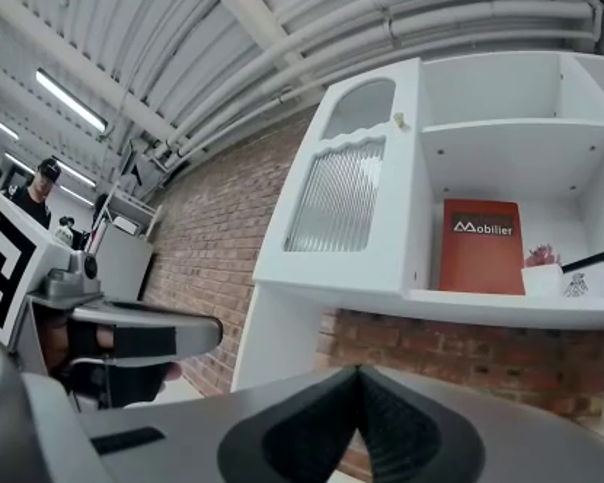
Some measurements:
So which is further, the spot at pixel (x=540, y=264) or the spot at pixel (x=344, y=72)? spot at pixel (x=344, y=72)
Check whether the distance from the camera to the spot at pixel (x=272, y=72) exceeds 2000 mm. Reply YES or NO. NO
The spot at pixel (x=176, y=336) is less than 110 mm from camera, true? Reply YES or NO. NO
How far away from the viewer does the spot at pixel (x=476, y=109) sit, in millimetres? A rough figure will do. 483
